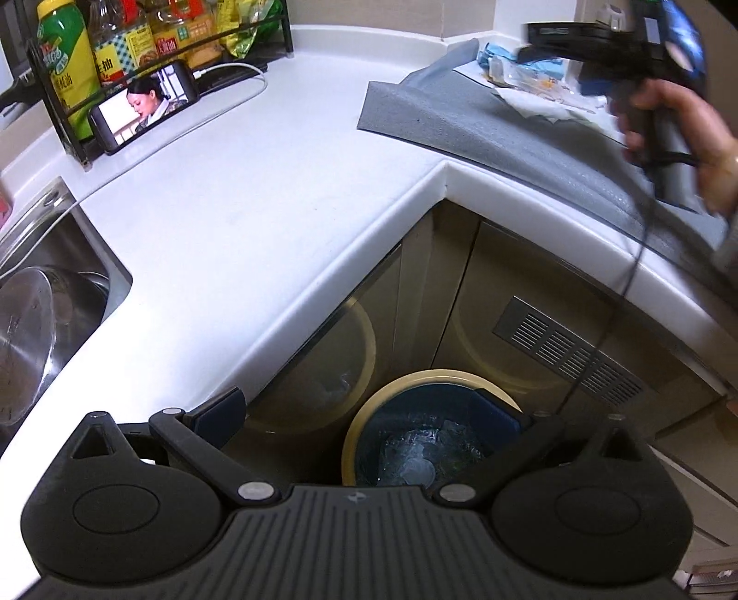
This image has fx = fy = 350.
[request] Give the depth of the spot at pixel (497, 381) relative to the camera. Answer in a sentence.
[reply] The camera sees the spot at pixel (497, 381) at a depth of 49.7 cm.
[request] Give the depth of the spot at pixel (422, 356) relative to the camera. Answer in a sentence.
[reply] The camera sees the spot at pixel (422, 356) at a depth of 58.9 cm.
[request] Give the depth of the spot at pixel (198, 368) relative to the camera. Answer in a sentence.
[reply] The camera sees the spot at pixel (198, 368) at a depth of 17.3 cm.
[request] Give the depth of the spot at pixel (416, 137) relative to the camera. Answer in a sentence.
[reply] The camera sees the spot at pixel (416, 137) at a depth of 27.6 cm.
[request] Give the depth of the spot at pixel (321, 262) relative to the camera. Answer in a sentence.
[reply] The camera sees the spot at pixel (321, 262) at a depth of 21.0 cm.
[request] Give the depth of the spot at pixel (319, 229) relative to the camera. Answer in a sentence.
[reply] The camera sees the spot at pixel (319, 229) at a depth of 22.7 cm.
